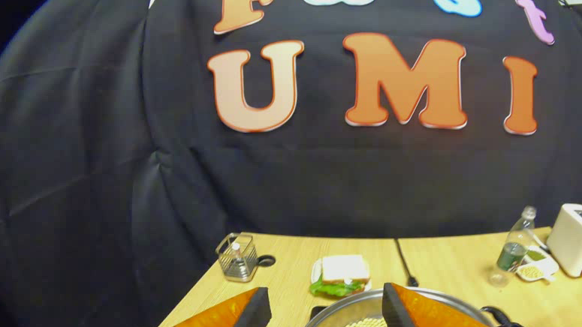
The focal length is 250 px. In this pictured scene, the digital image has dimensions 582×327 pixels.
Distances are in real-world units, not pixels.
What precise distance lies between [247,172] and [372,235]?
480 millimetres

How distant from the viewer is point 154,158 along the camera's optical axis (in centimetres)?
75.1

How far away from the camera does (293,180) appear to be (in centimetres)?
73.8

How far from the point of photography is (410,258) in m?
0.58

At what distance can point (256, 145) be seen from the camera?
0.72 metres

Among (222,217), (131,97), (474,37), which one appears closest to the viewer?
(474,37)

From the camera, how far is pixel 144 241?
24.96 inches

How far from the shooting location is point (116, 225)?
549mm

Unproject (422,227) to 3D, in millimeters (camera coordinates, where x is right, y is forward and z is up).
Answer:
(437, 687, -239)

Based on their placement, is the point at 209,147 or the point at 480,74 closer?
the point at 480,74

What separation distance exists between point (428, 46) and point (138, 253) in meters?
1.10

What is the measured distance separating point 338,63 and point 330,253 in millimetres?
625

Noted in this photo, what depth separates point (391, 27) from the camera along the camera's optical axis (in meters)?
0.53

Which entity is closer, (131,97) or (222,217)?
(131,97)

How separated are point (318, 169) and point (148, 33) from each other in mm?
914

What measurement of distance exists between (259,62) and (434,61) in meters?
0.50

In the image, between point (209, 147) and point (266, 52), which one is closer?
point (266, 52)

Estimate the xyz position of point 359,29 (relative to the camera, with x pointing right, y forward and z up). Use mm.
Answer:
(176, 554, 431)

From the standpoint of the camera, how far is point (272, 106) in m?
0.68

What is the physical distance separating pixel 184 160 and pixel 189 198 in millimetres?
156

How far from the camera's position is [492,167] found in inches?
21.34

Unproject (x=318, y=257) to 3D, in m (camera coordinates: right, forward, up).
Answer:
(0.075, 0.651, -0.314)

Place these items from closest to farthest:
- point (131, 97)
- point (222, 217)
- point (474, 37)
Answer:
1. point (474, 37)
2. point (131, 97)
3. point (222, 217)
